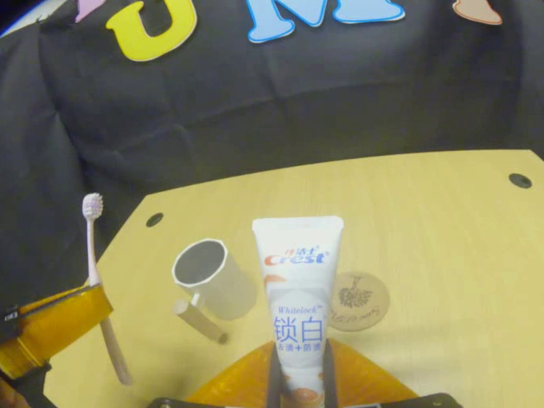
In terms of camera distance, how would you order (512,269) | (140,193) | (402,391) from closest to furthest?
(402,391) < (512,269) < (140,193)

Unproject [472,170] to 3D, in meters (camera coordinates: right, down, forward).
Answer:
(0.438, -0.101, 0.439)

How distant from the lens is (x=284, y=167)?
0.720 m

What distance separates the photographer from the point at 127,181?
0.884m

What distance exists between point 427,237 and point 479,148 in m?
0.416

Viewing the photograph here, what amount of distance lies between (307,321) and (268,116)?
625 millimetres

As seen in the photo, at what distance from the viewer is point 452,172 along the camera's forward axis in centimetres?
45.7

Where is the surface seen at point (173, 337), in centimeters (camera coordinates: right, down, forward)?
(-15.3, 21.8, 31.4)

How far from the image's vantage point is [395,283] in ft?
0.962

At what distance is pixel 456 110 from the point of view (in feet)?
1.520

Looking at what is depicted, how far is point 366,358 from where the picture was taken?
10.2 cm

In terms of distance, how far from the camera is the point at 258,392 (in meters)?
0.078

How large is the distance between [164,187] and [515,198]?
3.316 feet

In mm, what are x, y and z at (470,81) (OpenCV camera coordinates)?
(446, -353, 398)

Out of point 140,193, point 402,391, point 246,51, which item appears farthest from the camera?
point 140,193

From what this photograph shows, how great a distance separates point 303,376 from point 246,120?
0.667 m

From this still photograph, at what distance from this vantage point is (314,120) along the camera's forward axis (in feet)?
2.008

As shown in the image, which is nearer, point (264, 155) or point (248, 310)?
point (248, 310)

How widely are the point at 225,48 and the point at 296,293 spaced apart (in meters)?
0.683

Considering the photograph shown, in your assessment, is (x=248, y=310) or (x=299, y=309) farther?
(x=248, y=310)

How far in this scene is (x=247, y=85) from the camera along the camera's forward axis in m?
0.597

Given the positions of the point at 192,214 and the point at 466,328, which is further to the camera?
the point at 192,214

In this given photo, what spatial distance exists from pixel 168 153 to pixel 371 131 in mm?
610
